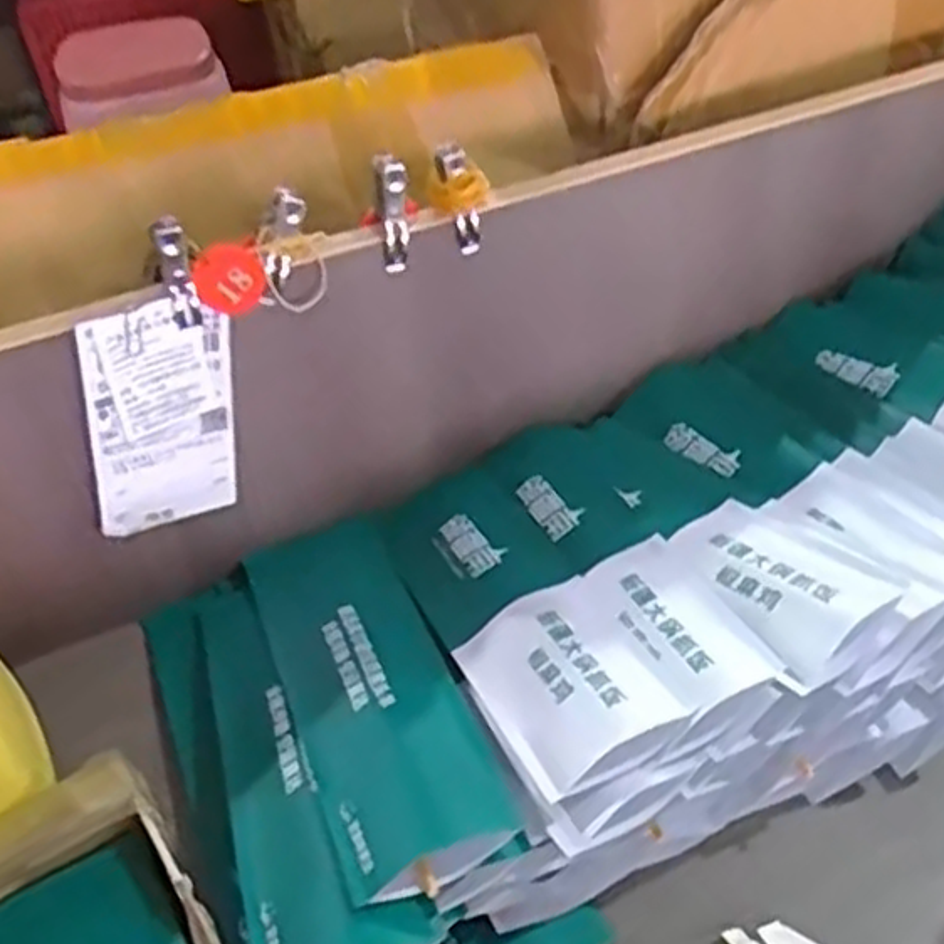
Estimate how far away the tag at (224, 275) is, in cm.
53.3
